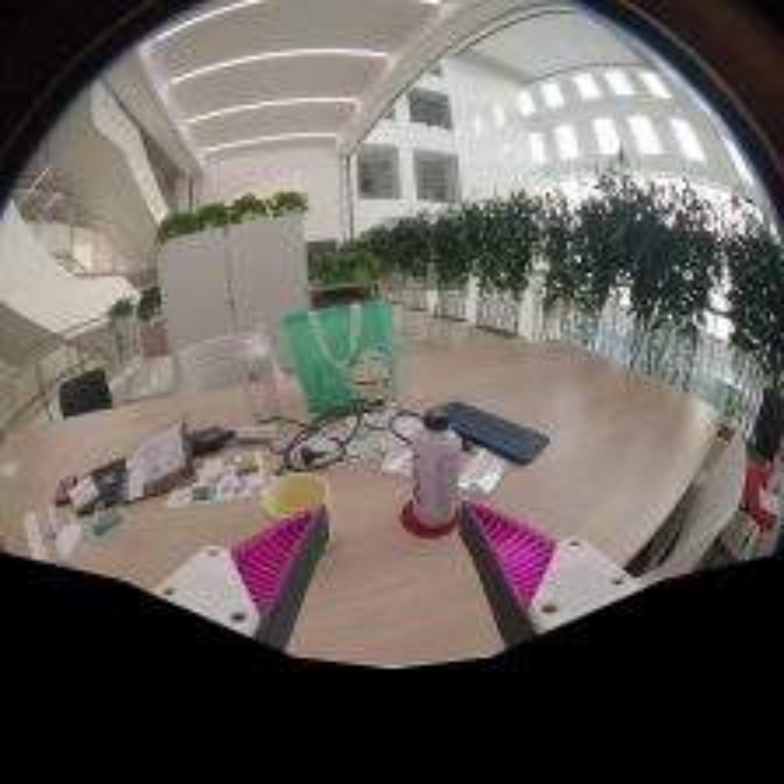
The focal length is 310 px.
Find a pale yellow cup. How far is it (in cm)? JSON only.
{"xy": [285, 495], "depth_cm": 39.6}
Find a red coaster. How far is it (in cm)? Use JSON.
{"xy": [407, 516], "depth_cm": 43.3}
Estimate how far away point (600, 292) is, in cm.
191.3
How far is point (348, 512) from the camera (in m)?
0.443
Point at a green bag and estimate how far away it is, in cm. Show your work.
Position in the image: (344, 358)
Edge pixels: (297, 363), (394, 349)
Size in the image = √((394 − 297)² + (363 − 349)²) = 98 px
Real size ≈ 24.4 cm
Depth = focal length × real size / size in the image = 310 × 24.4 / 98 = 77.2 cm
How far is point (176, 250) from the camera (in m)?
2.135
